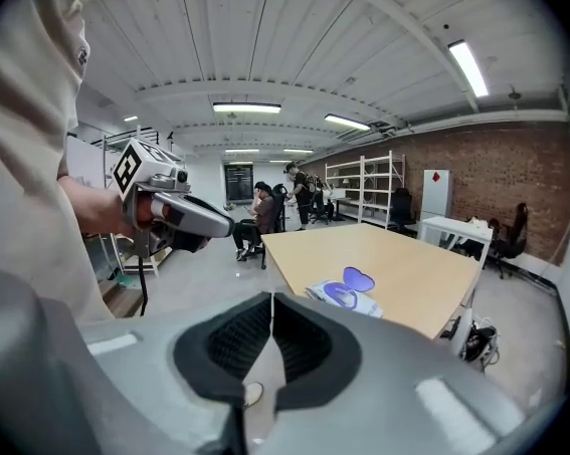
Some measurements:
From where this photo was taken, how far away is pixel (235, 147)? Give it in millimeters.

4919 mm

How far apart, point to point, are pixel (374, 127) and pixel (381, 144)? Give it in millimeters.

695 mm

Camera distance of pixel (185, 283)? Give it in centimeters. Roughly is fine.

167 cm

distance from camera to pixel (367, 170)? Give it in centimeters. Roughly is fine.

455 cm

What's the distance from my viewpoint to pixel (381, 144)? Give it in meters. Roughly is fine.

3.91 m

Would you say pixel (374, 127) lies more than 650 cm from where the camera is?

nope

